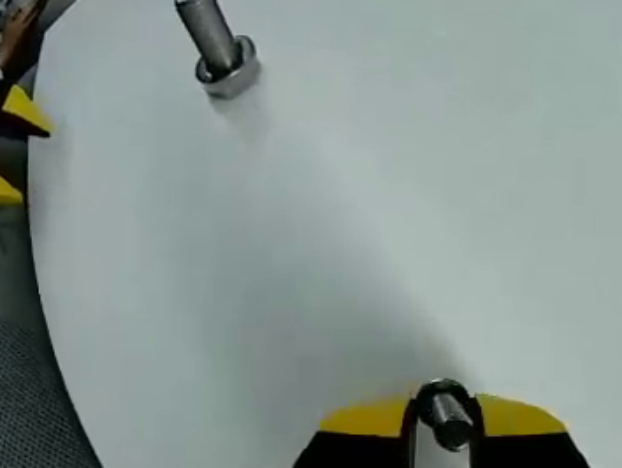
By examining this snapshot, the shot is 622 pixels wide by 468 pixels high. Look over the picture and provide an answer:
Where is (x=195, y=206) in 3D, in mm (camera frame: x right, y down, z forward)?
(-60, -13, 183)

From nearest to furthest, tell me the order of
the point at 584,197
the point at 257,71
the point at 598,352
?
the point at 598,352 → the point at 584,197 → the point at 257,71

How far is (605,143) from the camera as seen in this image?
0.452 feet

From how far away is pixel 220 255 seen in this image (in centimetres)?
17.1

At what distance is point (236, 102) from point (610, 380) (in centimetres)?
23.2

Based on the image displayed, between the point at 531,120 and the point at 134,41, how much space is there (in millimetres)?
305

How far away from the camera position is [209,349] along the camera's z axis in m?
0.16

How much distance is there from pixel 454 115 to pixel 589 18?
139 mm

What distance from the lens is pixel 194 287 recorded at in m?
0.17

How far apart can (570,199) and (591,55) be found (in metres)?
0.11

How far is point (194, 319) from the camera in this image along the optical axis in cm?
16.5

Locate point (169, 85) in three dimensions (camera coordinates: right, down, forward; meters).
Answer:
(-0.100, -0.095, 0.222)

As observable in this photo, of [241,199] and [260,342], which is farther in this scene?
[241,199]

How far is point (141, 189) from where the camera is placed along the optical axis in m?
0.20

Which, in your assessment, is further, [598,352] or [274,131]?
[274,131]

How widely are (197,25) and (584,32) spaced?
0.743 feet

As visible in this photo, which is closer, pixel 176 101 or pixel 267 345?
pixel 267 345

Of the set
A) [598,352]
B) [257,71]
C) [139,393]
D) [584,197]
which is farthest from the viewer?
[257,71]

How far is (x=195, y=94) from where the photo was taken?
0.21 metres

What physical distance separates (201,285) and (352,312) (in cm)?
7.3

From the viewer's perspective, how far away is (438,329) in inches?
5.34

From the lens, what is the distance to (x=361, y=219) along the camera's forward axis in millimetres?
158

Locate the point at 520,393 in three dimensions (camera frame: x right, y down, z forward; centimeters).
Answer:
(7.8, 6.4, 11.9)
